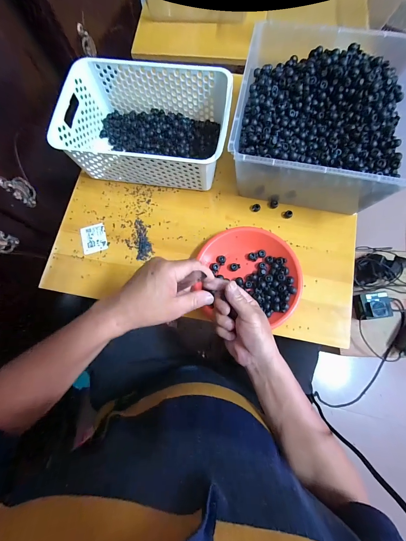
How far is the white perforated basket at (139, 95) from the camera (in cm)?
48.6
